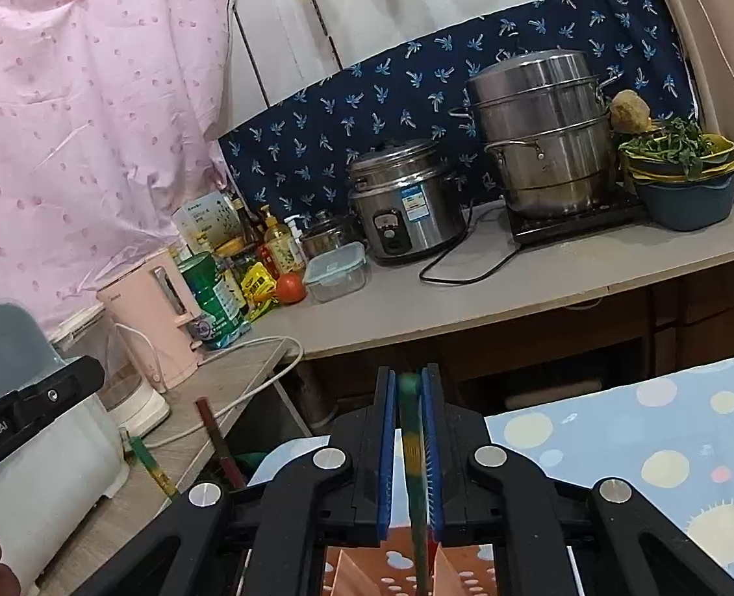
What's the distance to the point at (350, 15) from the camera position? Reply in plain English. -> That's 103.0 centimetres.
Let me check the distance from the point at (542, 369) to the point at (472, 145). Reply in plain English. -> About 63.8 centimetres apart.
Does the gap between the lens and the point at (542, 369) exceed 200 centimetres? Write 1 for yes and 0 for no. -> 0
Identify the one closer to the camera: the point at (579, 322) or the point at (351, 228). Reply in plain English. -> The point at (579, 322) is the nearer one.
How far is the point at (331, 247) to the point at (579, 322)? Reply in plain English. -> The distance is about 69.1 centimetres.
